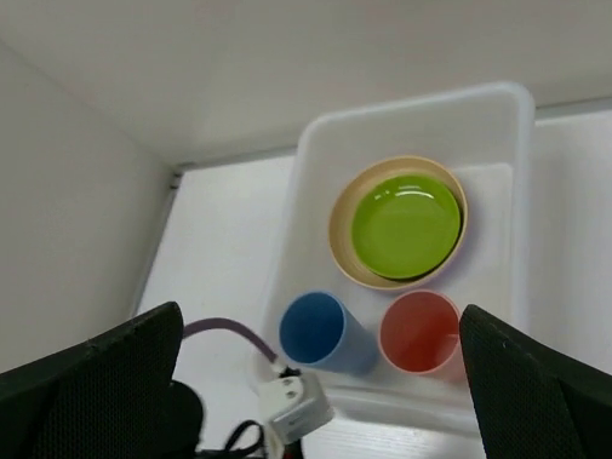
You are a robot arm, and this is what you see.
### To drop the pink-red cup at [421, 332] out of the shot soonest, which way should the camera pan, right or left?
left

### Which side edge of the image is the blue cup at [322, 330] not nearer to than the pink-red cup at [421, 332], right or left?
right

